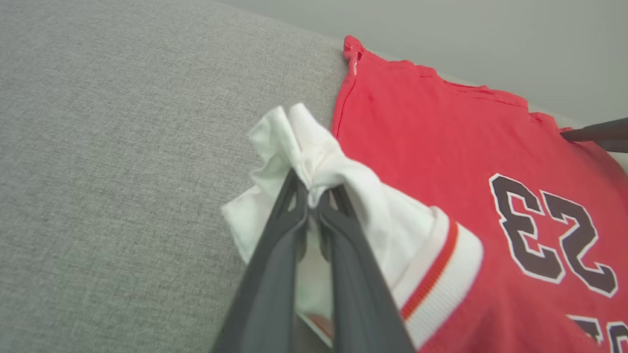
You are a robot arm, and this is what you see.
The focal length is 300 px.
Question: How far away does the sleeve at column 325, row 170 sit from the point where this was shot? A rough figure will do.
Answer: 88 mm or so.

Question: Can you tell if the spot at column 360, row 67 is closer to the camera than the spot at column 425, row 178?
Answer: No

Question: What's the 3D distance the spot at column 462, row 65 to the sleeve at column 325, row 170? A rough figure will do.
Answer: About 622 mm, straight-line.

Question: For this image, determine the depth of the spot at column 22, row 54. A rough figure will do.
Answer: Maybe 178 mm.

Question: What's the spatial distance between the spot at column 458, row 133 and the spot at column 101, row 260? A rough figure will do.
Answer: About 272 mm apart.

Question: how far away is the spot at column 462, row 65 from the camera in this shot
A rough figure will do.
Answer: Estimated at 587 mm.

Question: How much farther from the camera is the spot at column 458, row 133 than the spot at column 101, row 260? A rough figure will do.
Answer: By about 141 mm.

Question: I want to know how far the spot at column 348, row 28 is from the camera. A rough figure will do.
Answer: Somewhere near 552 mm.

